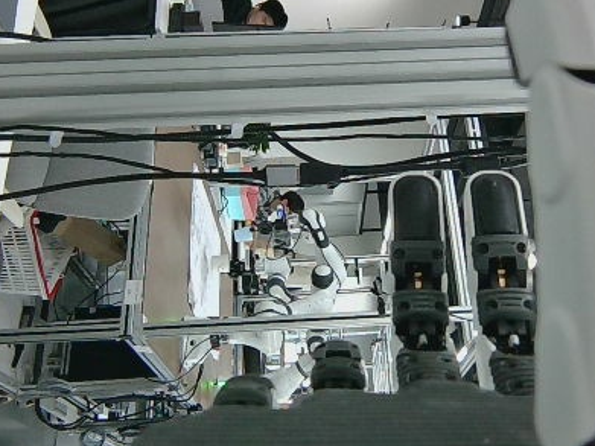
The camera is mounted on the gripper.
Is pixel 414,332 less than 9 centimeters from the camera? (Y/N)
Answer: N
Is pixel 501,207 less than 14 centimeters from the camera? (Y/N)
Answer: N
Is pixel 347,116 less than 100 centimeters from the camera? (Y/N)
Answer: Y
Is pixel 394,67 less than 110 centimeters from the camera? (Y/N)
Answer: Y
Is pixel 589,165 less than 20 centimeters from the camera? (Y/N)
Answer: Y
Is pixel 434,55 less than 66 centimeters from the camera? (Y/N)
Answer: Y
